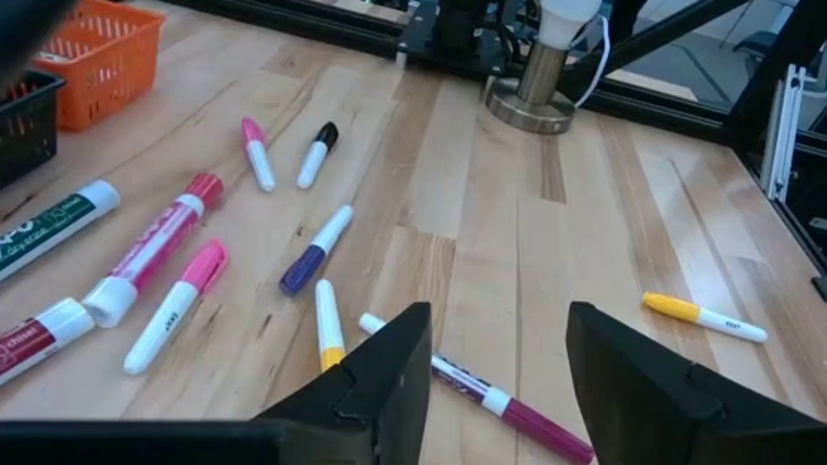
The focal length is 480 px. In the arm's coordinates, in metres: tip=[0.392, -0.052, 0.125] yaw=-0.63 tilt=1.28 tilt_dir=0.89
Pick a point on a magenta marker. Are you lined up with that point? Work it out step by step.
Magenta marker: pixel (531, 421)
Where the gripper would land if lowered straight down: below the picture
Offset right in the picture ≈ 0.047 m
Offset up in the picture ≈ 0.059 m
Picture right, in the arm's axes = (cos(yaw), sin(yaw)) = (cos(-0.63), sin(-0.63)) = (0.808, -0.589)
Picture up, in the arm's axes = (-sin(yaw), cos(yaw)) = (0.589, 0.808)
Move = offset right * picture right + offset up * picture up = 0.047 * (0.808, -0.589) + 0.059 * (0.589, 0.808) = (0.073, 0.020) m
Goal = tip + move = (0.392, -0.052) + (0.073, 0.020) = (0.465, -0.032) m
Length of the move = sqrt(0.073^2 + 0.020^2) = 0.076 m
Lined up (within 0.02 m)? 0.076 >= 0.02, so no
